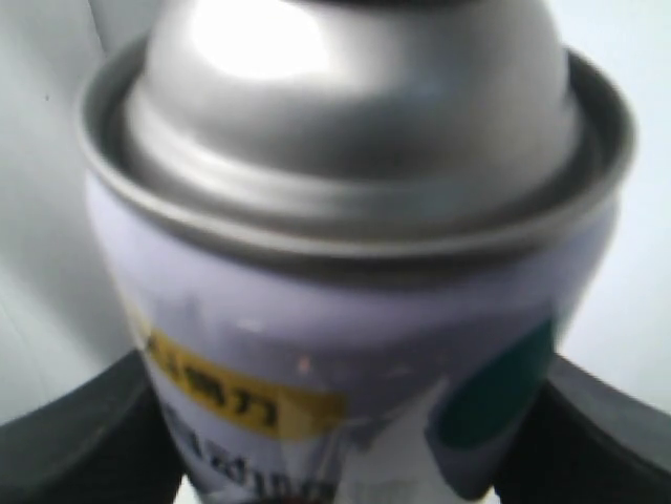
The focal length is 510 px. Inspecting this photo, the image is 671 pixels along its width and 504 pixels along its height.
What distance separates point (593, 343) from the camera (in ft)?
0.647

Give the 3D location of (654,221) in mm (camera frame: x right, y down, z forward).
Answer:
(113, -3, 183)

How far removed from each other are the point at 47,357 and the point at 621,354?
26.17 inches

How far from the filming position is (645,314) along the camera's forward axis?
184 millimetres

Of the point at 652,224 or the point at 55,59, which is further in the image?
the point at 55,59

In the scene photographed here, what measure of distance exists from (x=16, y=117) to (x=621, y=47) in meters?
0.584

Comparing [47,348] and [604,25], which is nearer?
[604,25]

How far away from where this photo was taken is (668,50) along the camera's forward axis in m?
0.182

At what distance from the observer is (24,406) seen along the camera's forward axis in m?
0.654

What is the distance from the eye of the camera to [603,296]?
195 millimetres

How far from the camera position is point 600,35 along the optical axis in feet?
0.654

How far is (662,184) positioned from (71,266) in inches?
25.11

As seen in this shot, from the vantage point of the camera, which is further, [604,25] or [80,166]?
[80,166]

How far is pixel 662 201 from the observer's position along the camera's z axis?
18.2 cm

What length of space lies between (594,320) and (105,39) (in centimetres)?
59.4

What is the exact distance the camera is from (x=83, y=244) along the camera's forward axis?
643 millimetres

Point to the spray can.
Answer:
(346,210)

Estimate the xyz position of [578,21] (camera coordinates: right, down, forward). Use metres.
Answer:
(0.097, -0.082, 0.206)
